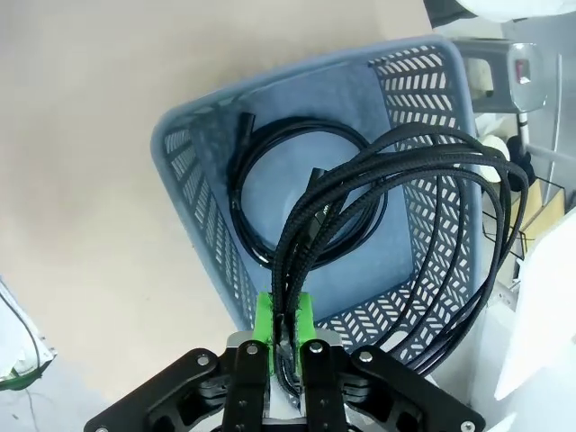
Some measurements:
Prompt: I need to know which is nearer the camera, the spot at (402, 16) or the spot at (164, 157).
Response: The spot at (164, 157), by the look of it.

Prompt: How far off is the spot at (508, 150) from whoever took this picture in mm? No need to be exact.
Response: That's 1352 mm.

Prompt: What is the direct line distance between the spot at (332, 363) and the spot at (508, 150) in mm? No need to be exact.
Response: Approximately 1716 mm.

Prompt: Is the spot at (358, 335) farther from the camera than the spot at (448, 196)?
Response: Yes

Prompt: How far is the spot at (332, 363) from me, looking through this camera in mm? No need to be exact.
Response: 97 mm or so.

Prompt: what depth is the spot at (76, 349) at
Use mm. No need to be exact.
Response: 348 mm.

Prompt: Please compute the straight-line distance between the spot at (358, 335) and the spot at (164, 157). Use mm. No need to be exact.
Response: Approximately 297 mm.

